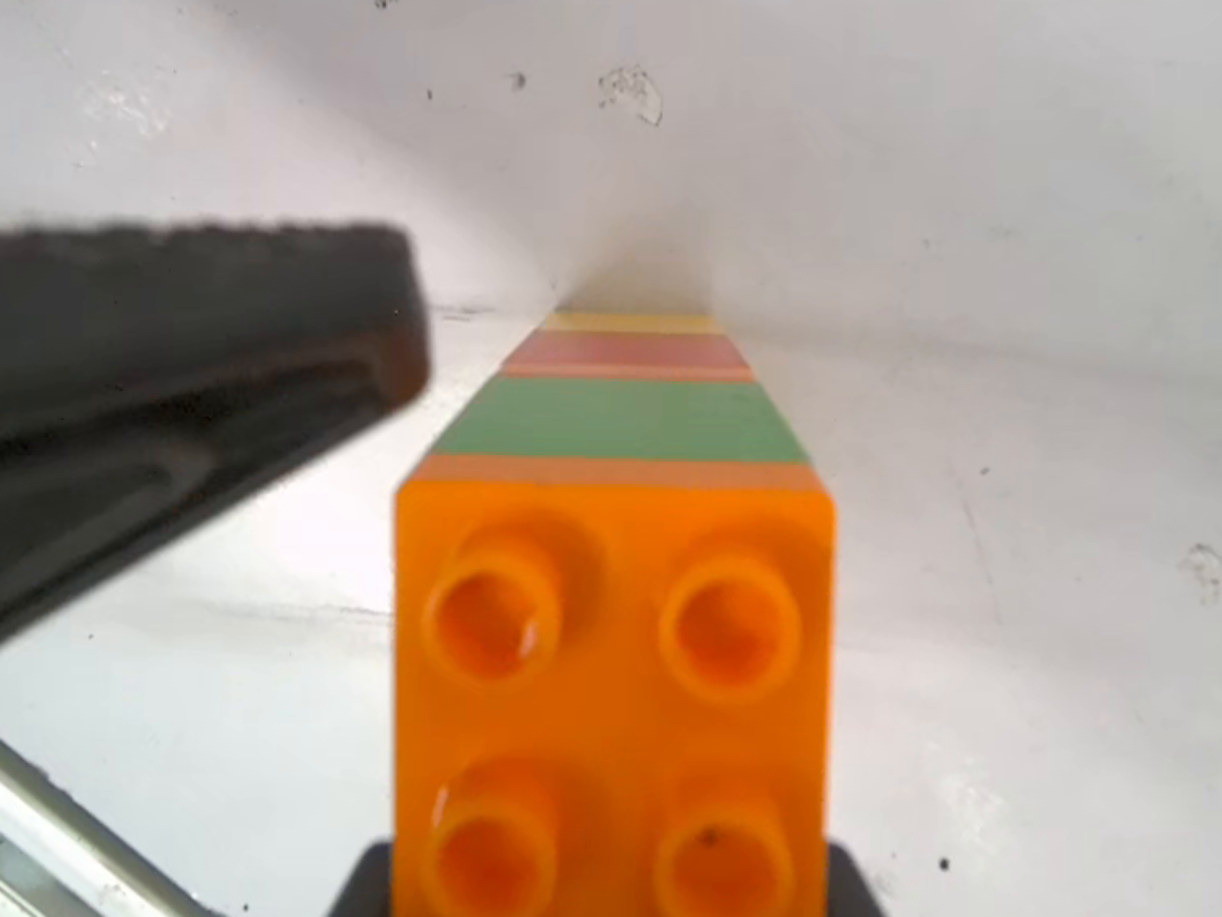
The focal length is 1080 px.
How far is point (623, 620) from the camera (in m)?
0.077
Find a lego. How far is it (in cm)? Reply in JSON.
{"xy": [610, 663], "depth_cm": 7.7}
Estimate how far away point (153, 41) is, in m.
0.212
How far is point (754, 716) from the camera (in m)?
0.077
